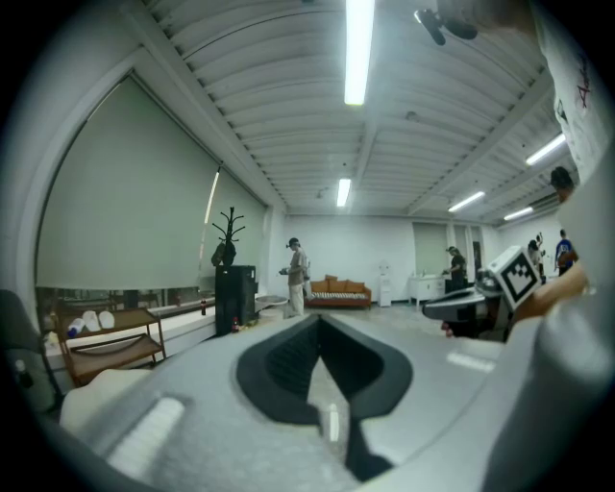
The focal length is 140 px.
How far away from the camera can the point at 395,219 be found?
13.398 feet

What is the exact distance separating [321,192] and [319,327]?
306.9 centimetres

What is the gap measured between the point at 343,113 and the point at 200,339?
3185 mm

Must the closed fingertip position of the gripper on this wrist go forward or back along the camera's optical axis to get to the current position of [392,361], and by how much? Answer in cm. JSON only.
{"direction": "back", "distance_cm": 5.0}

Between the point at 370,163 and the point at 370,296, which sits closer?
the point at 370,163

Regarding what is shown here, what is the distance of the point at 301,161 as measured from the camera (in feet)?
7.71

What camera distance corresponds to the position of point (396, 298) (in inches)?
145.66

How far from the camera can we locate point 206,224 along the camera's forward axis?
1.70 meters

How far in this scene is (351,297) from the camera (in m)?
3.29

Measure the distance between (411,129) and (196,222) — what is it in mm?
3079

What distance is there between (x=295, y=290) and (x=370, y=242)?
104.16 inches

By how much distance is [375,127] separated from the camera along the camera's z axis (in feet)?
4.43

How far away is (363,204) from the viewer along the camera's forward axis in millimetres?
3940

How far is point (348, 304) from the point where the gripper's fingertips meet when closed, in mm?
3570

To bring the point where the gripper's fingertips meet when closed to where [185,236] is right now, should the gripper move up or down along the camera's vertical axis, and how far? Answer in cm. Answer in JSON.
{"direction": "up", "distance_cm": 12.9}

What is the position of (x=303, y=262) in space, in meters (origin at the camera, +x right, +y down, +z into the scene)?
(-0.180, 0.360, 2.624)

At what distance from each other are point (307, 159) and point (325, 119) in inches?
33.30

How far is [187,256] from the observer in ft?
4.64

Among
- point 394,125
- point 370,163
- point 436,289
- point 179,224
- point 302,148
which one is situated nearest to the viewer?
point 179,224

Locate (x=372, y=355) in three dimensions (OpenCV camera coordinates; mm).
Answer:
(33, 62, 65)

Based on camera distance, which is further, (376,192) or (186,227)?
(376,192)

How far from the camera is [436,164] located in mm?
1945

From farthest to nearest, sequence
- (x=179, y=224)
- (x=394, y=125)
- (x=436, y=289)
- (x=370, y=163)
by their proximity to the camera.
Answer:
(x=436, y=289), (x=370, y=163), (x=394, y=125), (x=179, y=224)

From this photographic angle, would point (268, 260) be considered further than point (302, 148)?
Yes

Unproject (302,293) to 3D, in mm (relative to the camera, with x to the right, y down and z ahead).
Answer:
(-200, 936, 2591)

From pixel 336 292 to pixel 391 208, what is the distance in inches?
117.78

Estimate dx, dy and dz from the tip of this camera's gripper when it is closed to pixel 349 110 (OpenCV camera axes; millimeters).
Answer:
(420, -1622, 1221)
